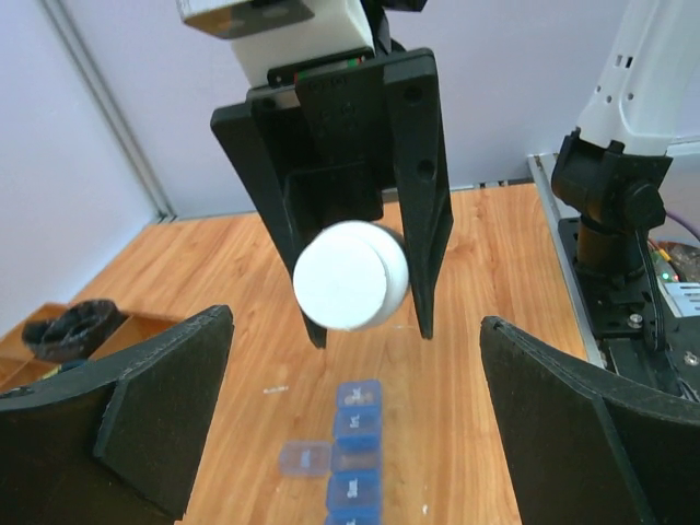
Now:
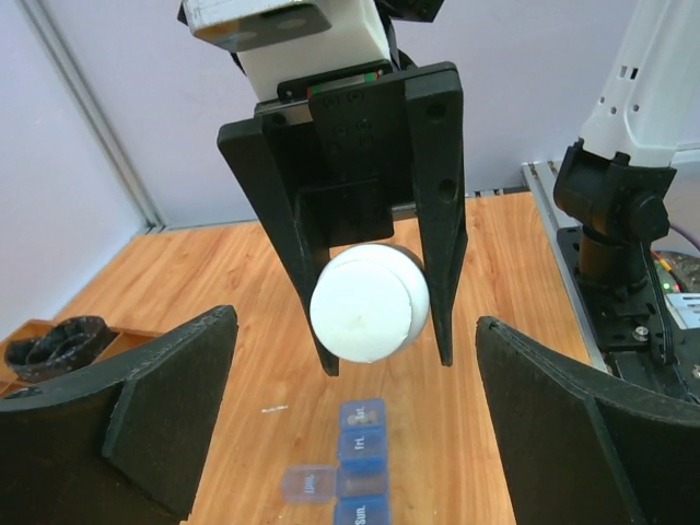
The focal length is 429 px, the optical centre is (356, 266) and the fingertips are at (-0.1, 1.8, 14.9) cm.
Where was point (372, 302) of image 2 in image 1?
[351, 272]
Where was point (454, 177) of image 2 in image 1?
[432, 158]
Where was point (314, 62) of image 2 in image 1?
[301, 49]
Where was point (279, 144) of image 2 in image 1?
[270, 128]
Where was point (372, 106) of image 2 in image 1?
[355, 91]
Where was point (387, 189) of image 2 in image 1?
[374, 172]
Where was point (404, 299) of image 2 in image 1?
[379, 269]
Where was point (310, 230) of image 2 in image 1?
[299, 210]
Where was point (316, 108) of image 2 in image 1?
[303, 93]
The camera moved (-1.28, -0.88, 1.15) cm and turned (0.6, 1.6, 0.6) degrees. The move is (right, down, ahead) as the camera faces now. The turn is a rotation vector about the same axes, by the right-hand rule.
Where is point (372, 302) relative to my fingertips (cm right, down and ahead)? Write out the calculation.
Same point in image 1: (351, 272)
Lens distortion: small
Without the rotation = (351, 272) rotated by (-0.6, -1.6, -0.6) degrees = (339, 277)
Parallax in x = 339 - 372 = -33 px
Pixels from centre = 339 - 356 = -17 px
Depth = (focal length · move right - pixels from centre · move ahead) / parallax = (429 · (-1.28) - (-17) · 1.15) / (-33) = (-549.12 - (-19.55)) / (-33) = -529.57 / (-33) = 16.0 cm
Right of the camera = (x - centre x) · depth / focal length = (372 - 356) · 16.0 / 429 = 0.6 cm
Down from the camera = (y - centre y) · depth / focal length = (302 - 266) · 16.0 / 429 = 1.3 cm
From the fingertips = (right, down, depth) - fingertips = (0.6, 1.3, 16.0) - (-0.1, 1.8, 14.9) = (0.7, -0.5, 1.1) cm
If I closed now, would that point be between the fingertips? maybe
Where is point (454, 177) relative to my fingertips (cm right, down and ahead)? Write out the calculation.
Same point in image 1: (432, 158)
Lens distortion: small
Without the rotation = (432, 158) rotated by (-0.6, -1.6, -0.6) degrees = (418, 163)
Parallax in x = 418 - 454 = -36 px
Pixels from centre = 418 - 356 = 62 px
Depth = (focal length · move right - pixels from centre · move ahead) / parallax = (429 · (-1.28) - 62 · 1.15) / (-36) = (-549.12 - 71.3) / (-36) = -620.42 / (-36) = 17.2 cm
Right of the camera = (x - centre x) · depth / focal length = (454 - 356) · 17.2 / 429 = 3.9 cm
Down from the camera = (y - centre y) · depth / focal length = (177 - 266) · 17.2 / 429 = -3.6 cm
From the fingertips = (right, down, depth) - fingertips = (3.9, -3.6, 17.2) - (-0.1, 1.8, 14.9) = (4.0, -5.4, 2.3) cm
If I closed now, would that point be between the fingertips? no
